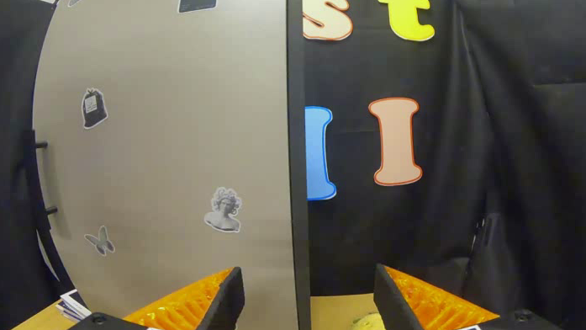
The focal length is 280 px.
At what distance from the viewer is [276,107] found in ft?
0.809

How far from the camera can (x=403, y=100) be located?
0.779 m

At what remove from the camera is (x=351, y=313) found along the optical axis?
622 mm

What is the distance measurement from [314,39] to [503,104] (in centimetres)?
63.4

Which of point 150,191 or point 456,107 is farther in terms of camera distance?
point 456,107

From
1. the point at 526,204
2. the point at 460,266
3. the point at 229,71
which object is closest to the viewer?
the point at 229,71

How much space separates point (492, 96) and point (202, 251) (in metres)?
0.880

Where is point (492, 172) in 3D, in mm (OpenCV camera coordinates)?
(629, 34, 678)

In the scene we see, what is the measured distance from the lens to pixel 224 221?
0.866 ft

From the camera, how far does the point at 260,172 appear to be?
0.838ft

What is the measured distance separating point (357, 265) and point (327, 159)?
0.423 meters

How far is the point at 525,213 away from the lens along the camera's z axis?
1.708ft

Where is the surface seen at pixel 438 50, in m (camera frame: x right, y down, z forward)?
(0.504, -0.455, 0.755)

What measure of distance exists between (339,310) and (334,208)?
0.354 m

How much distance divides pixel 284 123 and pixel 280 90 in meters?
0.036

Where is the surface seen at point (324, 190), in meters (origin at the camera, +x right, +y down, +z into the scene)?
(0.091, 0.086, 0.777)

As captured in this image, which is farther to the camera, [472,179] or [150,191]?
[472,179]

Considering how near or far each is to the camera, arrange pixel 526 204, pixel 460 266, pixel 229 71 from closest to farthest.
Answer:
pixel 229 71, pixel 526 204, pixel 460 266

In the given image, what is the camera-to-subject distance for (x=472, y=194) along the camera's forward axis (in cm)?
71.4

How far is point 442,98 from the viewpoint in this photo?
770 millimetres

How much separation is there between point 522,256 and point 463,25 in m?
0.908

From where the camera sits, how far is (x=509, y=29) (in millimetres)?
503

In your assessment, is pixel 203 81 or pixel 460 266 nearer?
pixel 203 81
